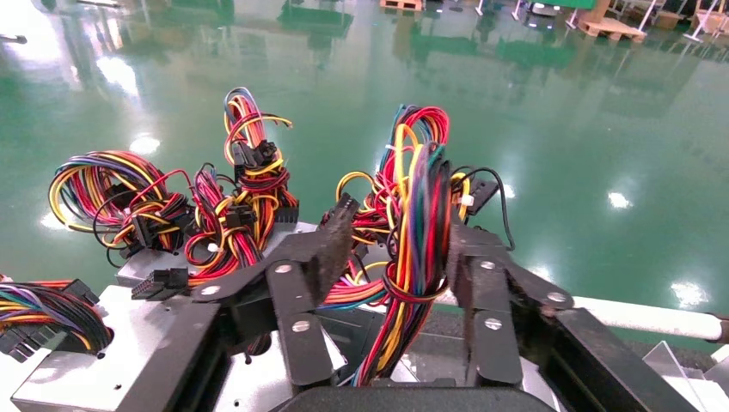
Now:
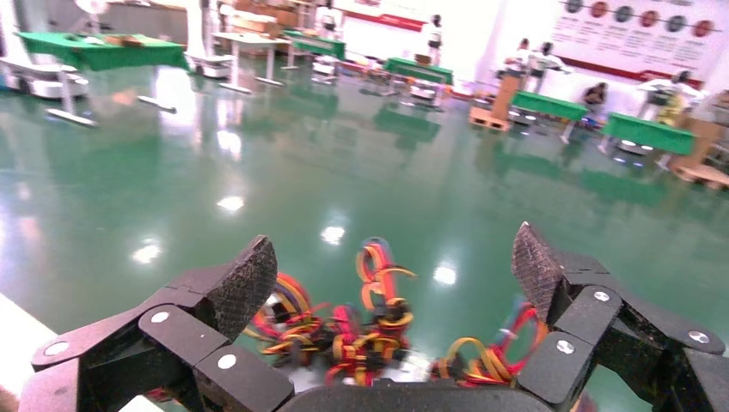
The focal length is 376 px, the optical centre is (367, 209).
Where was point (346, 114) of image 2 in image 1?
[245, 18]
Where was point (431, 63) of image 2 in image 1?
out of view
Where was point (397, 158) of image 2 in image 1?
[314, 60]
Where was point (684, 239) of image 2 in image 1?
[594, 93]
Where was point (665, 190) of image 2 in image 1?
[574, 49]
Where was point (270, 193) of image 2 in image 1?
[176, 120]
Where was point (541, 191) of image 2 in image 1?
[462, 70]
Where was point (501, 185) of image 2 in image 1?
[424, 71]
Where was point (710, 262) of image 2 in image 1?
[615, 110]
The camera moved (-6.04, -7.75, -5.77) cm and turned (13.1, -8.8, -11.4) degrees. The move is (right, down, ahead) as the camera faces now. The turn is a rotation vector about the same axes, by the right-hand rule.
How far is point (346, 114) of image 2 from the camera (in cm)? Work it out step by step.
Same point in image 1: (245, 18)
Lens distortion: small
Without the rotation = (245, 18) rotated by (-13.1, 8.8, 11.4) degrees = (341, 108)
Shift in y = 108 - 114 = -6 px, too small to triangulate
Depth ≈ 459.5 cm
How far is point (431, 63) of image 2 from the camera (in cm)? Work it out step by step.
Same point in image 1: out of view, so can't triangulate
Depth ≈ 613.1 cm
